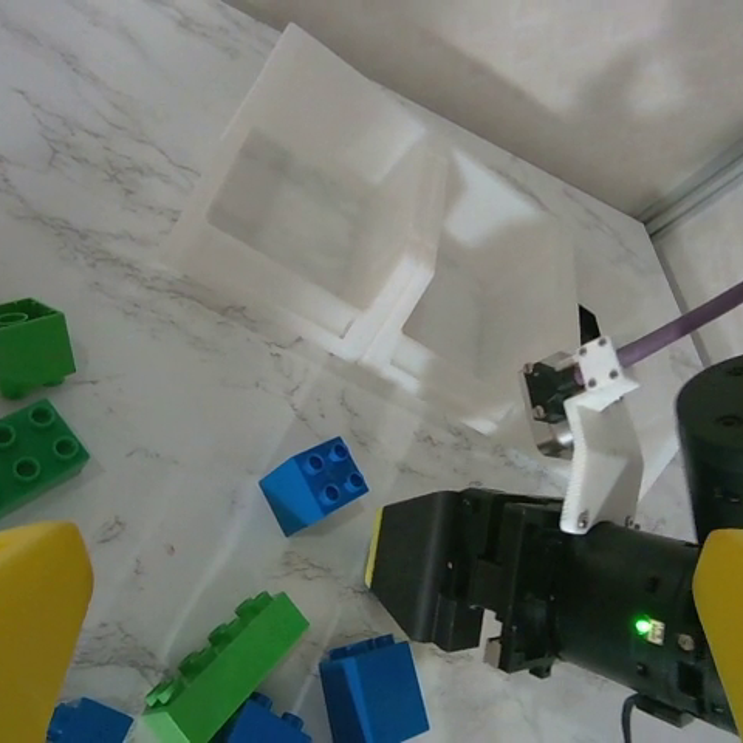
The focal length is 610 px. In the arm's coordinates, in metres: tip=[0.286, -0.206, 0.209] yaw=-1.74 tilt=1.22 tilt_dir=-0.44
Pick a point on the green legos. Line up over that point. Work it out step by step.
Green legos: pixel (17, 344)
Going straight down, the gripper lands at: (86, 685)
Gap right in the image ≈ -0.068 m
Gap up in the image ≈ 0.116 m
Image right, in the arm's axes = (cos(yaw), sin(yaw)) = (cos(-1.74), sin(-1.74)) = (-0.168, -0.986)
Image up, in the arm's axes = (-sin(yaw), cos(yaw)) = (0.986, -0.168)
Move = gap right · image right + gap up · image up = -0.068 · (-0.168, -0.986) + 0.116 · (0.986, -0.168) = (0.126, 0.048) m
New position = tip + move = (0.286, -0.206) + (0.126, 0.048) = (0.412, -0.158) m
Length of the move = √(0.126² + 0.048²) = 0.135 m
Lined up before the move (within 0.02 m)? 0.135 ≥ 0.02, so no
